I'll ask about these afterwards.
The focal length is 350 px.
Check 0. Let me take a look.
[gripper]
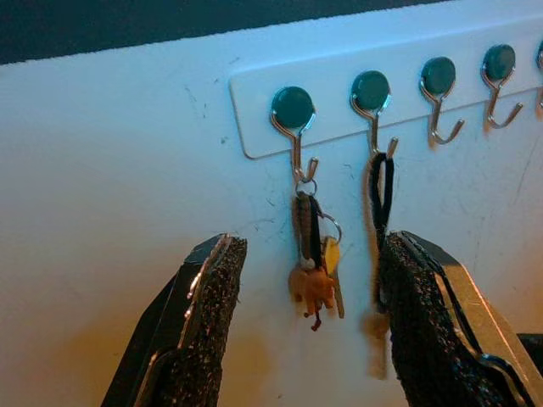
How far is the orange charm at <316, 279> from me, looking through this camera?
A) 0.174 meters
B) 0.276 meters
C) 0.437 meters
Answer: A)
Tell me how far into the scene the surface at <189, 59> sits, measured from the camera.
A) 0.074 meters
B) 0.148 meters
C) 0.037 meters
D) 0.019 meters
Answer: B)
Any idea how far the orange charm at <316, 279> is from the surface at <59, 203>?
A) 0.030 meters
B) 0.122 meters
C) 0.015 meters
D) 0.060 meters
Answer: B)
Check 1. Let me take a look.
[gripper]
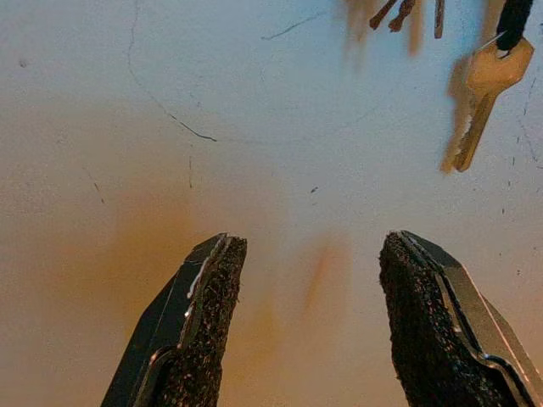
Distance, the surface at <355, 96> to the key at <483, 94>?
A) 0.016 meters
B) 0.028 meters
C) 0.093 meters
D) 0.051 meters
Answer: D)
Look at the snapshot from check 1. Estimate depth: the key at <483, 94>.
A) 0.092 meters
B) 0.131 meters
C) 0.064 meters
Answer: B)
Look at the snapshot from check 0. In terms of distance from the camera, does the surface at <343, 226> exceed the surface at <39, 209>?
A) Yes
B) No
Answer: A)
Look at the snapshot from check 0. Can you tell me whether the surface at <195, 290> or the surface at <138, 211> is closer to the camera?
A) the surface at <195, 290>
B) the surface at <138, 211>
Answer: A)
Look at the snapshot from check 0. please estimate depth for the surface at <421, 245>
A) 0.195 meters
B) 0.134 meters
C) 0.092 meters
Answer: C)
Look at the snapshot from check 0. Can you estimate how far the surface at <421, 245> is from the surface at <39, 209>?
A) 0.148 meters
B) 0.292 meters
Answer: A)
